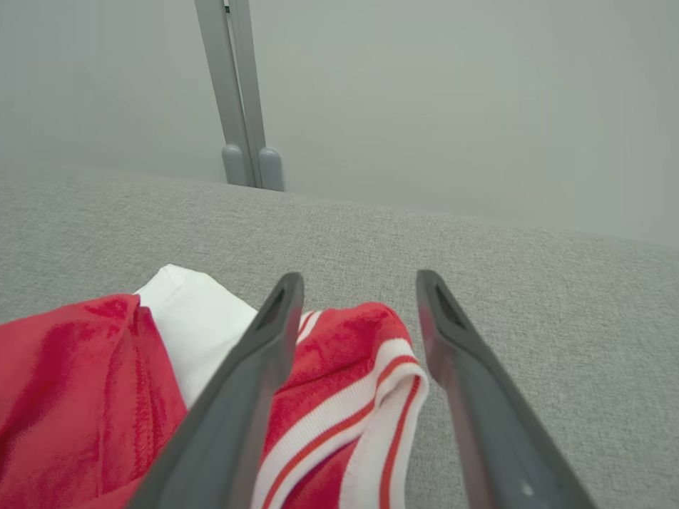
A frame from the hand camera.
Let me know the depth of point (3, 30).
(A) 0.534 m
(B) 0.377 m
A
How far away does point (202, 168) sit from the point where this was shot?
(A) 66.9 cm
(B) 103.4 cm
A
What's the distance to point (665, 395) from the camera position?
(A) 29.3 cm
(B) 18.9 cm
B
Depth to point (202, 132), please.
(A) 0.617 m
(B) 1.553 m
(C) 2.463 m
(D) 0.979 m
A
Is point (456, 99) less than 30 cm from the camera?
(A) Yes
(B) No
B
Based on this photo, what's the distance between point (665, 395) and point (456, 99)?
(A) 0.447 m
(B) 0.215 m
A
